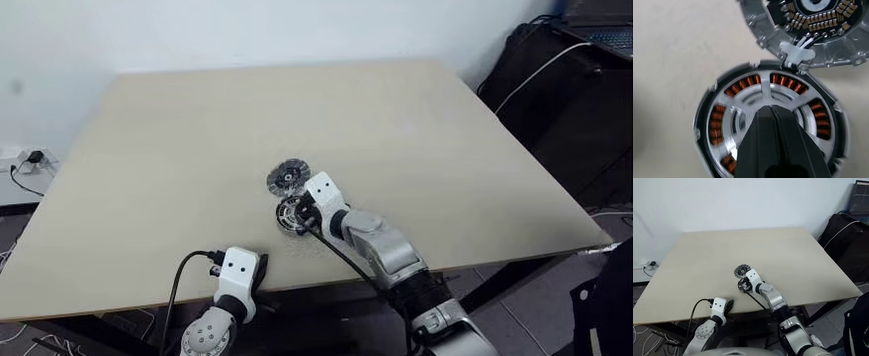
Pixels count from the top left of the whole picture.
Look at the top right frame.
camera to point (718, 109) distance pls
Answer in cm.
11.9
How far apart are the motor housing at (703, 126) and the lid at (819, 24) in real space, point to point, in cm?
9.6
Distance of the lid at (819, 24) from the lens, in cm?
10.8
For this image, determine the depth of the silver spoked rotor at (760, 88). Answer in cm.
12.7
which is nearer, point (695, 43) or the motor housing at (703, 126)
motor housing at (703, 126)
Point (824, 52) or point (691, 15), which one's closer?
point (824, 52)
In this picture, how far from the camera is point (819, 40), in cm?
11.4
